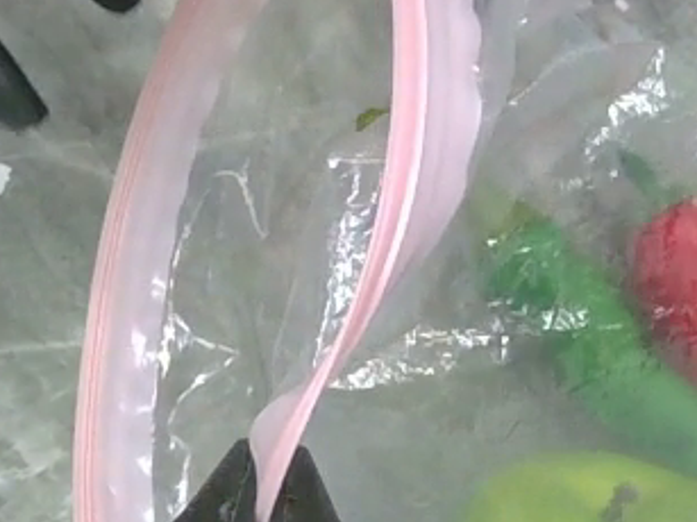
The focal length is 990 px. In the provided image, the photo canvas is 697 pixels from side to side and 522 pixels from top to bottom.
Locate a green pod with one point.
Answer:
(580, 330)

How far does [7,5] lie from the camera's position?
27.0cm

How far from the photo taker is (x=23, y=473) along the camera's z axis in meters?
0.264

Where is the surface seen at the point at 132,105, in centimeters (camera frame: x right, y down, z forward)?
(-6.0, -4.2, 27.2)

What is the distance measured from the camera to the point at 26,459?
0.866 feet

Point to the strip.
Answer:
(412, 76)

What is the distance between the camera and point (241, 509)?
111 mm

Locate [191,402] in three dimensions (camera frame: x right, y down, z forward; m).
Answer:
(-0.041, 0.037, 0.251)

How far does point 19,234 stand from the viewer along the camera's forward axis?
10.51 inches

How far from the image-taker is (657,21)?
0.291 metres

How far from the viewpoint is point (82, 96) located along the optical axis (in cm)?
27.1

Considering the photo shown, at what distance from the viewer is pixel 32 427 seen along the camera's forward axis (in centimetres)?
26.4
